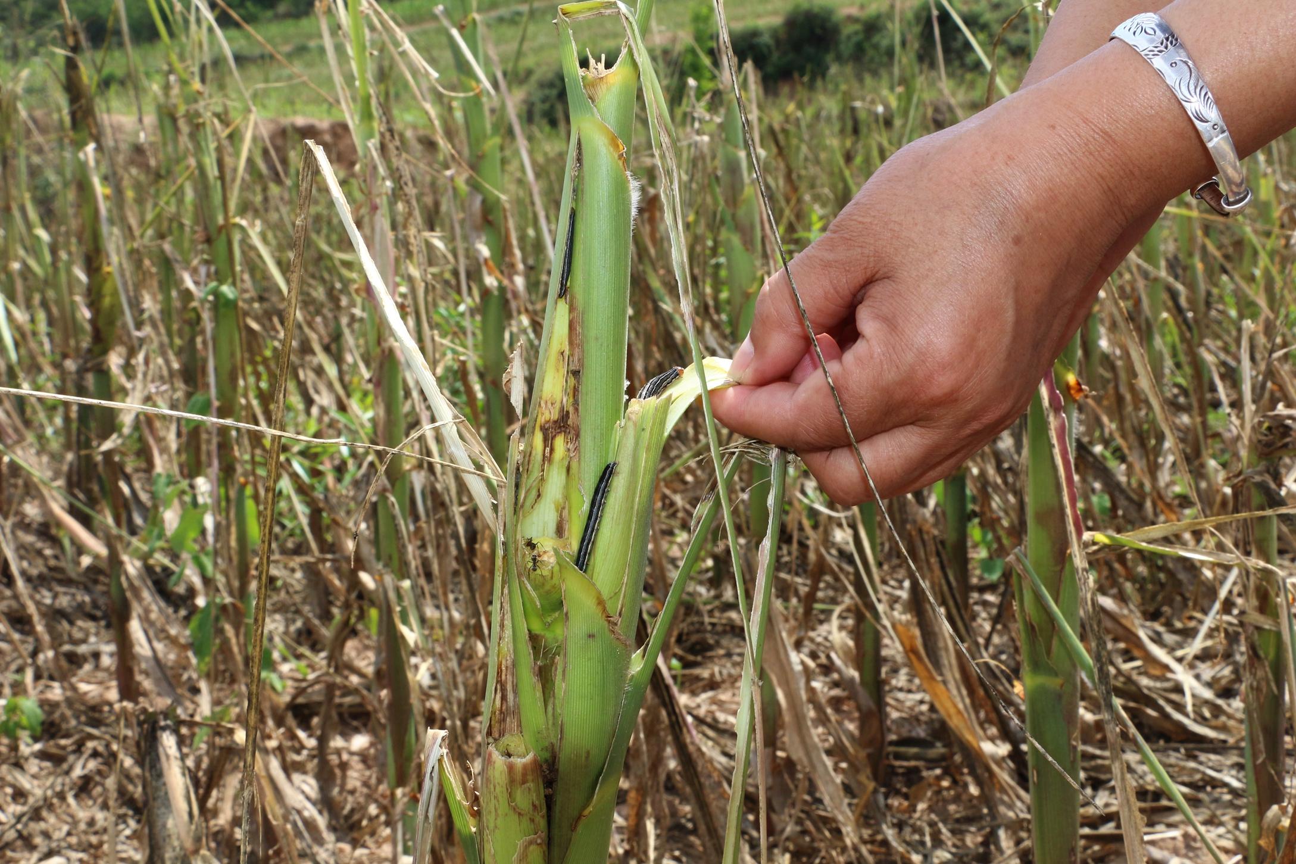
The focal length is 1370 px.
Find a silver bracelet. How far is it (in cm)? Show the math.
Pixel: (1194, 102)
Opposite edges: (1142, 15), (1243, 206)
Size in the image = √((1243 − 1142)² + (206 − 15)²) = 216 px
Actual size ≈ 6.0 cm
Depth = focal length × actual size ÷ size in the image = 1370 × 6.0 ÷ 216 = 38.1 cm
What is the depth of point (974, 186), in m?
0.373
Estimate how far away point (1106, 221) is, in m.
0.385
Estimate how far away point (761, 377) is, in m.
0.418
